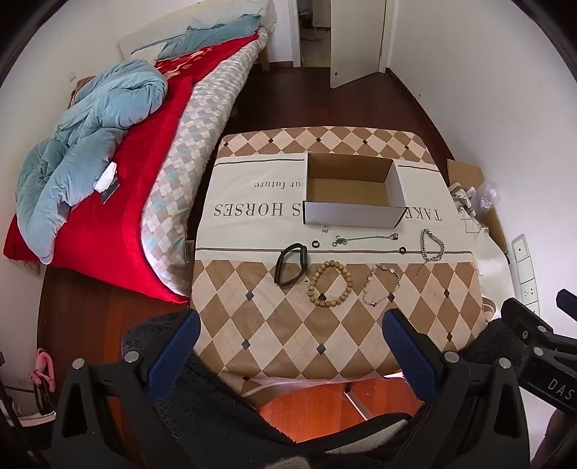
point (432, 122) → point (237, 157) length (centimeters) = 141
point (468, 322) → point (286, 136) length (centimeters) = 61
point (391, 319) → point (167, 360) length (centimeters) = 10
